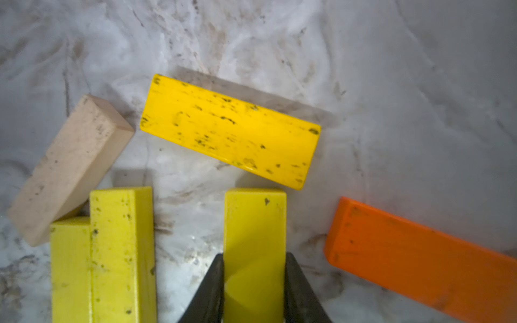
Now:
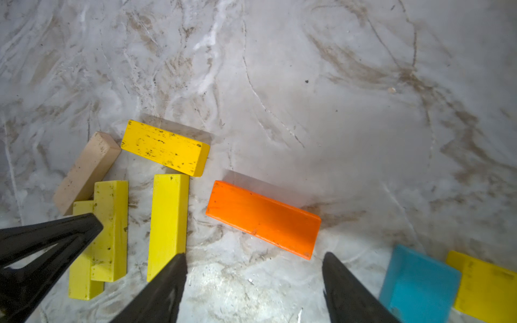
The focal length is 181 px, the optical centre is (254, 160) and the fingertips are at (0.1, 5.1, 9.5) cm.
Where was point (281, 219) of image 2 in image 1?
[501, 283]
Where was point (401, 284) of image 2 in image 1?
out of view
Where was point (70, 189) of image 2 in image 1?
[41, 200]
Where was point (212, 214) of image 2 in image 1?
[343, 265]
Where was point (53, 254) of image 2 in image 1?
out of view
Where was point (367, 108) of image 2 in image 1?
out of view
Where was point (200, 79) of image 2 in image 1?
[293, 4]
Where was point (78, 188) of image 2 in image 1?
[57, 199]
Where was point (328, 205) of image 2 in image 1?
out of view
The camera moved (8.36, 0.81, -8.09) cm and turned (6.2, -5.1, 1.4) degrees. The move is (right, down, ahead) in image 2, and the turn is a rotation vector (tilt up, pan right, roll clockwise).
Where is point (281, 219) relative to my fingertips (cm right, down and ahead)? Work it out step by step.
Same point in image 1: (501, 283)
Lens distortion: small
Without the rotation = (501, 283) rotated by (-6.2, 5.1, -1.4) degrees = (586, 329)
Parallax in x = 586 - 281 = 305 px
Pixels from centre = 586 - 254 = 332 px
Depth = (focal length · move right - pixels from centre · move ahead) / parallax = (181 · 8.36 - 332 · (-8.09)) / 305 = (1513.16 - (-2685.88)) / 305 = 4199.04 / 305 = 13.8 cm
Right of the camera ≈ 2.1 cm
Down from the camera ≈ 4.2 cm
From the fingertips = (right, down, depth) - fingertips = (2.1, 4.2, 13.8) - (0.1, 5.1, 9.5) = (2.0, -0.9, 4.3) cm
Between the fingers? no
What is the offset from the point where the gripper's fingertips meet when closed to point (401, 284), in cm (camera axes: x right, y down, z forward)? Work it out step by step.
Same point in image 1: out of view, so can't triangulate
Estimated depth ≈ 11.4 cm
Right of the camera ≈ 9.3 cm
Down from the camera ≈ 7.3 cm
From the fingertips = (right, down, depth) - fingertips = (9.3, 7.3, 11.4) - (0.1, 5.1, 9.5) = (9.2, 2.2, 1.9) cm
Between the fingers? no
